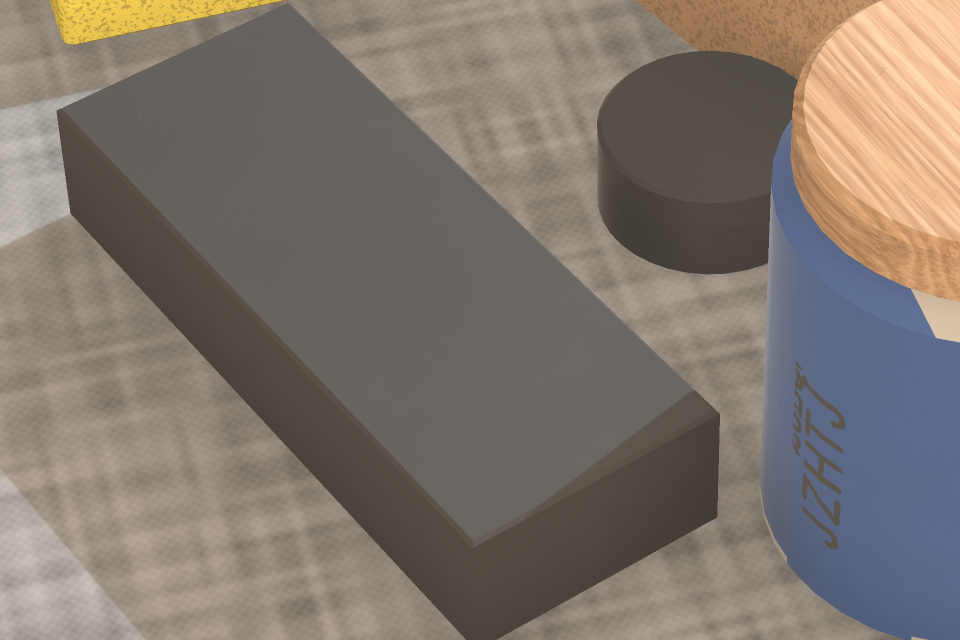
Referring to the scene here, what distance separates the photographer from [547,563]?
784 mm

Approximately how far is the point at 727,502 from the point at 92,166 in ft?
0.524

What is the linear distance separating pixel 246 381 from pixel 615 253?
9.3 cm

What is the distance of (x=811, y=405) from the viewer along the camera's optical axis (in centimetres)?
75.5

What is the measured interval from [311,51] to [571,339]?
0.354 feet

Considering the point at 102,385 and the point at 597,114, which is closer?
the point at 102,385

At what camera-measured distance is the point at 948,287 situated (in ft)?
2.341

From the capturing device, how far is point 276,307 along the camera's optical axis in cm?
81.3

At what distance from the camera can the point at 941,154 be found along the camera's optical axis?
724mm

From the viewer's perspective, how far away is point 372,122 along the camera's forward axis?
853mm

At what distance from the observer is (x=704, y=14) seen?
0.907 meters

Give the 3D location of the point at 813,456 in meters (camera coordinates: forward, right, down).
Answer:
(0.764, 0.065, 0.027)

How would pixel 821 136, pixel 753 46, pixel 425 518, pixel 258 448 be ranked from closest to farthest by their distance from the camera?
pixel 821 136, pixel 425 518, pixel 258 448, pixel 753 46

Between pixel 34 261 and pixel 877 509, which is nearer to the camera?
pixel 877 509

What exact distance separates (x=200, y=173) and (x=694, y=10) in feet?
0.445

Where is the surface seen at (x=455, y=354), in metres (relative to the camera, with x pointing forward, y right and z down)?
(0.802, -0.005, 0.007)

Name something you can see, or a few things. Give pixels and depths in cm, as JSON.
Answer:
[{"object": "block", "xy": [391, 322], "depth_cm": 80.9}]

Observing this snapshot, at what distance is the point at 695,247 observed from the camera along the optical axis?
85.7 centimetres
